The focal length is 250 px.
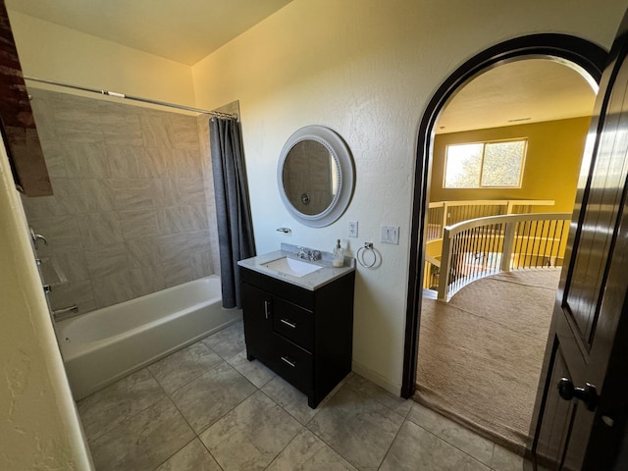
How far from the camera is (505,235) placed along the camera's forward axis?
359 cm

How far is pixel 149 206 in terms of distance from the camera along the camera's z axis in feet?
8.32

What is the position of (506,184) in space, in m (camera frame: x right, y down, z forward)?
(4.20, -1.10, 5.50)

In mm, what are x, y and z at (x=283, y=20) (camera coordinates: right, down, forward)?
(-224, -1561, 1829)

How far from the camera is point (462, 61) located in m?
1.24

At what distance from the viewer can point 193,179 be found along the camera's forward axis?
9.24 ft

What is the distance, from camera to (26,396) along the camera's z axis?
0.31 meters

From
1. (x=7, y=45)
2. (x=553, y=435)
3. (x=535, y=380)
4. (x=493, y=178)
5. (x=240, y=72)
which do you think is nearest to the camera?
(x=7, y=45)

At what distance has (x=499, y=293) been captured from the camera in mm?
3172

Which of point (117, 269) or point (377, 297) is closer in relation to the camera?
point (377, 297)

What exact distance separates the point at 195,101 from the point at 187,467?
10.2 ft

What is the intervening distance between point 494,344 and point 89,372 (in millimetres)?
3242

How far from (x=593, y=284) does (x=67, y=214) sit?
3.20 metres

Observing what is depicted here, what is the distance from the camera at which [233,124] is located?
2.28m

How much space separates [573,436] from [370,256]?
3.75 feet

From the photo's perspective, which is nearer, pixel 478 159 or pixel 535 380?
pixel 535 380

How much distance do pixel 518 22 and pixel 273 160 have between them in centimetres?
166

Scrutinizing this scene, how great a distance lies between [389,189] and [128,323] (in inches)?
107

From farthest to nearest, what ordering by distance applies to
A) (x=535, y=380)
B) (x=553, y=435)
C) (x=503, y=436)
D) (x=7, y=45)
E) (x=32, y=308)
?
(x=535, y=380)
(x=503, y=436)
(x=553, y=435)
(x=7, y=45)
(x=32, y=308)

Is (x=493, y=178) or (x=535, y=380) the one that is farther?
(x=493, y=178)

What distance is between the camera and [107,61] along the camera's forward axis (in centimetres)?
218

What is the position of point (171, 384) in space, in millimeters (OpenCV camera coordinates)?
(-1074, 1118, 1897)

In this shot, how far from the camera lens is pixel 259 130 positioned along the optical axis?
2.20m
